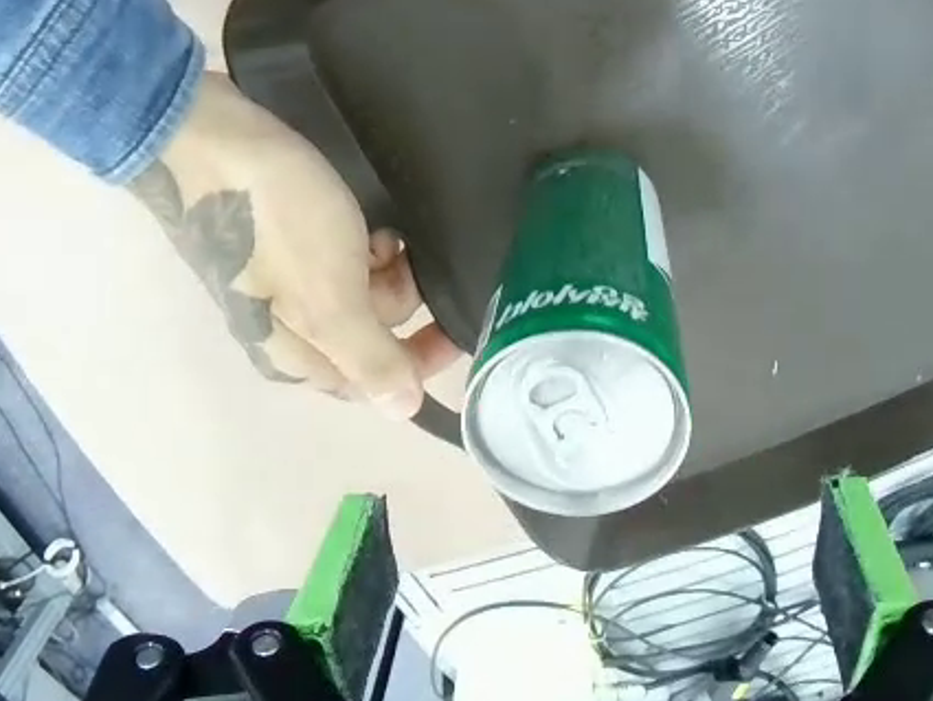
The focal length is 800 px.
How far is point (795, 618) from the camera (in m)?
0.807
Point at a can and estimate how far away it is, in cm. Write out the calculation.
Position in the image: (578, 414)
Endpoints: (481, 334), (679, 334)
Size in the image = 679 - 481 = 198 px
Physical size: about 4.6 cm
Distance from the camera = focal length * physical size / size in the image = 800 * 4.6 / 198 = 18.6 cm
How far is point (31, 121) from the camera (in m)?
0.211
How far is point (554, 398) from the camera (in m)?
0.173
